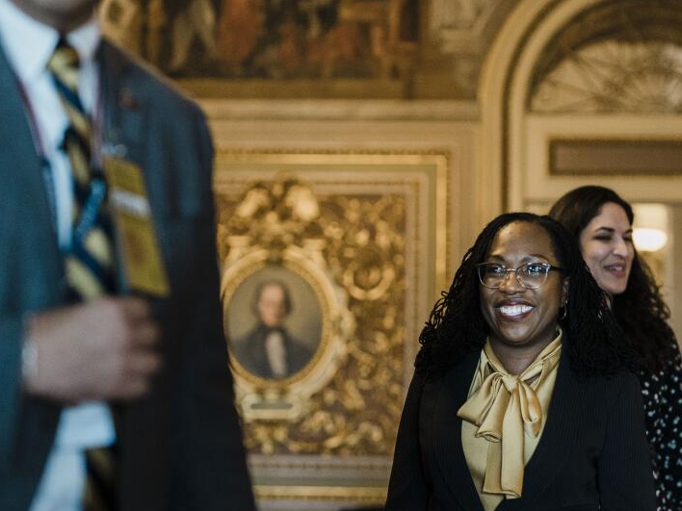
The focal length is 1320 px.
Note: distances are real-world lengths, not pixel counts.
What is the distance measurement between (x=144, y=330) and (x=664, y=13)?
8443mm

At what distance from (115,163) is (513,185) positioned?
24.8 feet

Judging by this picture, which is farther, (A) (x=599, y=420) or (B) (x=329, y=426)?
(B) (x=329, y=426)

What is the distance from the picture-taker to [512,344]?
3.61 meters

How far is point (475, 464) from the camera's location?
11.4 feet

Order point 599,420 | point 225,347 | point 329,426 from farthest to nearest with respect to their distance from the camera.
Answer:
point 329,426 > point 599,420 > point 225,347

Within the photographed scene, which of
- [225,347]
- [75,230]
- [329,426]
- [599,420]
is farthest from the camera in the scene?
[329,426]

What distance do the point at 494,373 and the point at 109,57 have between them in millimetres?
2224

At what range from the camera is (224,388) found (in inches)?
63.4

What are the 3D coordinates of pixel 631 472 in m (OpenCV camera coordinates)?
(0.77, 0.57, 3.47)

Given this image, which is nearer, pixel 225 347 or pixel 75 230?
pixel 75 230

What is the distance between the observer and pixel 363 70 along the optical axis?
30.1 ft

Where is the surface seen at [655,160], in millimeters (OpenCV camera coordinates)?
(2114, -641, 8865)

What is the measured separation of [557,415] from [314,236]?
5.57 meters

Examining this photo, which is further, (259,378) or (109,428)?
(259,378)

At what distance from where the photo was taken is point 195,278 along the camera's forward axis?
1552 millimetres

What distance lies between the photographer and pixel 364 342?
885 cm

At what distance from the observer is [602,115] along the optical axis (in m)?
8.92

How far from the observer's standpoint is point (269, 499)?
8.80 metres

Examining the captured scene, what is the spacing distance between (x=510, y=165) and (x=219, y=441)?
746cm

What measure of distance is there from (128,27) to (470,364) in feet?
20.2

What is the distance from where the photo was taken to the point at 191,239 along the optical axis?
60.9 inches

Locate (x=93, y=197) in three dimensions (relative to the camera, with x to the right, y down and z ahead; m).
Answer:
(-0.26, -0.06, 1.40)
